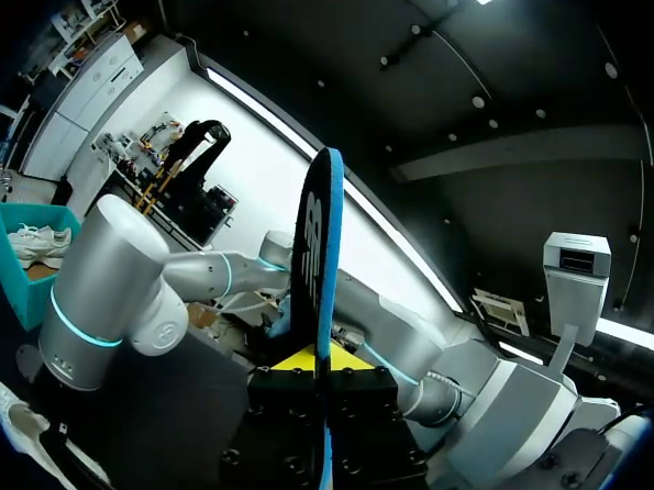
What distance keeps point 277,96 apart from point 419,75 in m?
1.82

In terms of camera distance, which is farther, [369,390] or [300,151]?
[300,151]

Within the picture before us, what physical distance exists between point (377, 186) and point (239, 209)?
191.1 cm

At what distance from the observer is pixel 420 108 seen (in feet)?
6.65

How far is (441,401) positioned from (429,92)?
2.43 metres

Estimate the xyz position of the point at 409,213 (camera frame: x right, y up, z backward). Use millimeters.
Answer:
(1247, 483, -3353)

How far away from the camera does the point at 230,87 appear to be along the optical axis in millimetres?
2404

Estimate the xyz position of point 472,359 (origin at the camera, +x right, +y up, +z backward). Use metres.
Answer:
(0.353, -0.273, -0.431)

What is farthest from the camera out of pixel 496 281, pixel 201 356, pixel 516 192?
pixel 496 281

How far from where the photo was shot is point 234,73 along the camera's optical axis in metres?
2.34

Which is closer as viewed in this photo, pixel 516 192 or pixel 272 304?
pixel 516 192

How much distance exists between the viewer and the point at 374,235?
3582 millimetres

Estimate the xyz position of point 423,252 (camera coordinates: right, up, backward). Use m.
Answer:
(1.544, -0.103, -3.488)

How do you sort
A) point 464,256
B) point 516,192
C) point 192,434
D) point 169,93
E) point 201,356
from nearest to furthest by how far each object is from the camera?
1. point 192,434
2. point 201,356
3. point 516,192
4. point 169,93
5. point 464,256

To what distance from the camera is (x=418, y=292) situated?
396.7 cm

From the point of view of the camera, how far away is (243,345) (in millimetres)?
2653

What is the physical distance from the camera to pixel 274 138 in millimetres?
3003

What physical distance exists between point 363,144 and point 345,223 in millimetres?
1187

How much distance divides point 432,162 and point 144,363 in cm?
278.2

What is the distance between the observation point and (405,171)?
2.82 meters

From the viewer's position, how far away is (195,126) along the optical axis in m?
1.91

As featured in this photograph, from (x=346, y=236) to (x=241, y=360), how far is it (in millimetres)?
2690

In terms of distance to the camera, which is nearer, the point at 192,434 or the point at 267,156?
the point at 192,434
